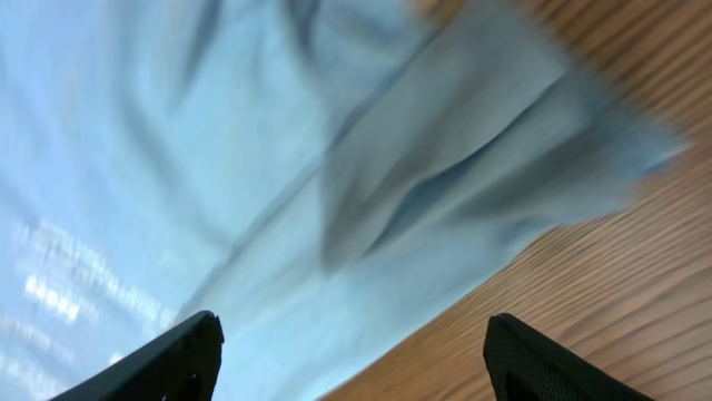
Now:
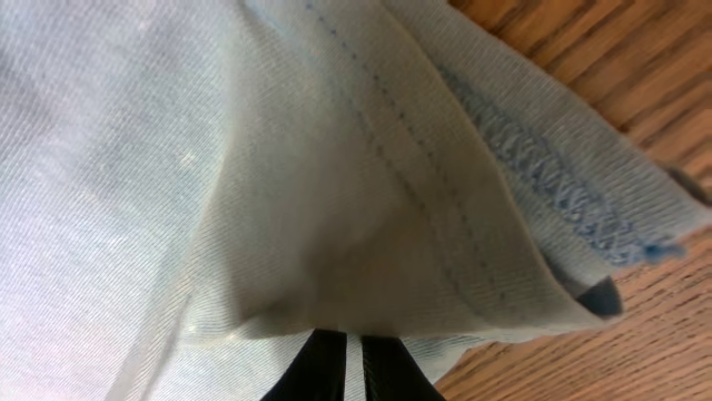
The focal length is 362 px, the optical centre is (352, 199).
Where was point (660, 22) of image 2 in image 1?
out of view
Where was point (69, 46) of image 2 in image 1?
out of view
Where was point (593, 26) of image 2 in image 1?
out of view
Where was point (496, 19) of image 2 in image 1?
out of view
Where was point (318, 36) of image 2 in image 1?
out of view
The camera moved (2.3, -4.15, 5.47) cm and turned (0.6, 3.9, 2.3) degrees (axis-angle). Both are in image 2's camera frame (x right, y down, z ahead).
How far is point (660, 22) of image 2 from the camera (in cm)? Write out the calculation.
Match in image 1: out of view, so can't triangulate
Estimated depth ≈ 6.2 cm
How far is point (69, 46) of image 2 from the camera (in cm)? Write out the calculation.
Match in image 1: out of view, so can't triangulate
Estimated depth ≈ 7.2 cm
